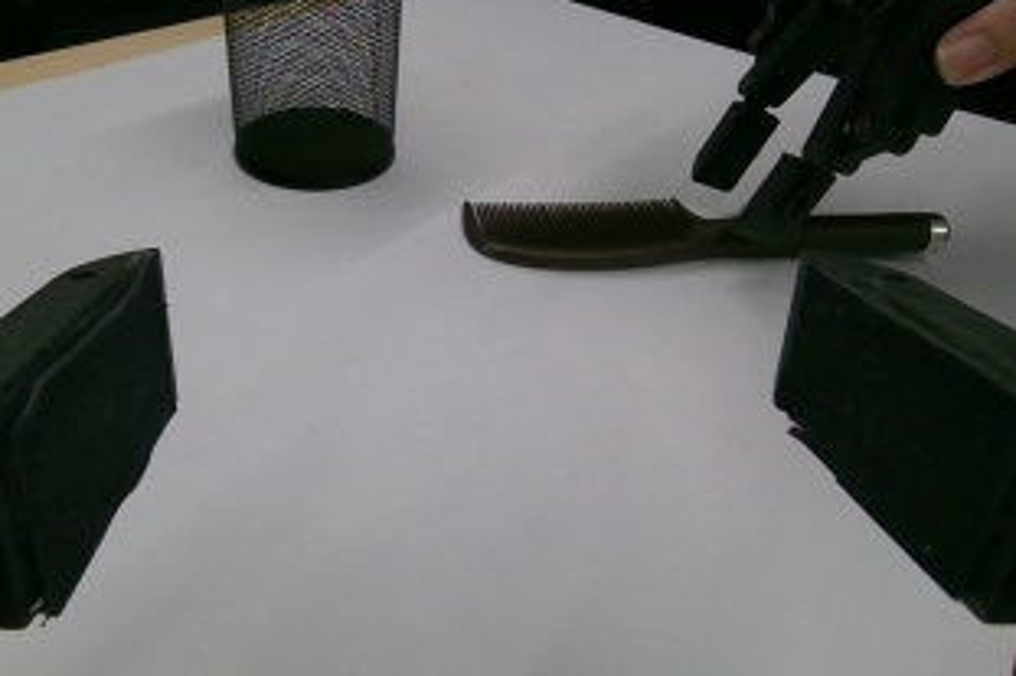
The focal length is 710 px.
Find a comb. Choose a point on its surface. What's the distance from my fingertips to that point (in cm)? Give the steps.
Where the fingertips would meet: at (494, 297), depth: about 11.2 cm
Comb: at (573, 236), depth: about 31.5 cm
Forward = object depth - fingertip depth = 31.5 - 11.2 = 20.3 cm
Right of the fingertips: about 5.3 cm
Down from the fingertips: about -2.3 cm
Total distance = sqrt(forward^2 + right^2 + down^2) = sqrt(20.3^2 + 5.3^2 + (-2.3)^2) = 21.1 cm
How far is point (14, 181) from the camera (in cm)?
32.9
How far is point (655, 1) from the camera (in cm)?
124.2
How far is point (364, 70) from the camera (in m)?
0.32
